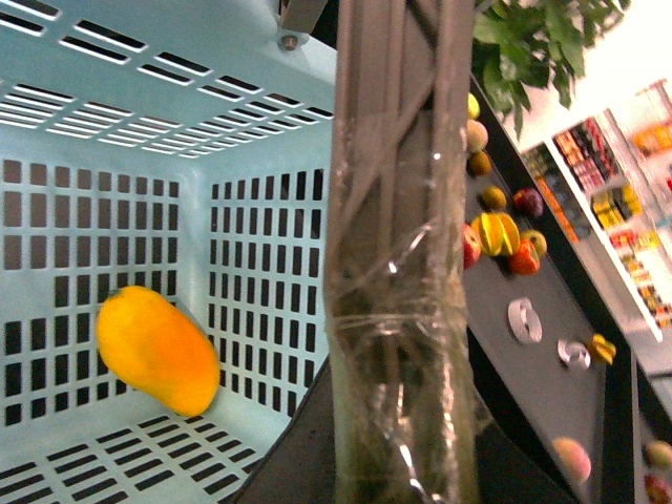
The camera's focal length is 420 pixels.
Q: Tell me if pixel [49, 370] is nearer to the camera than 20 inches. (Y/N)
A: Y
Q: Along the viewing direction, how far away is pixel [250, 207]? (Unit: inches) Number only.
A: 12.8
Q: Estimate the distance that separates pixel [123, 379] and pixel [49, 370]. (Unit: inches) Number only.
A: 1.9
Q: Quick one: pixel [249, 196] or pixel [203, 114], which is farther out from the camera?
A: pixel [249, 196]
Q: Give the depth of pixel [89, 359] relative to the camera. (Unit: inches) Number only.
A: 12.0
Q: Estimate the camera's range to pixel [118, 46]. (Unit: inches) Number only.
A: 6.9
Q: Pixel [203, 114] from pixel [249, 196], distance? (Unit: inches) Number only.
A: 3.5
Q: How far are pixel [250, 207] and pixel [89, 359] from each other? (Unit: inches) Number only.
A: 6.4
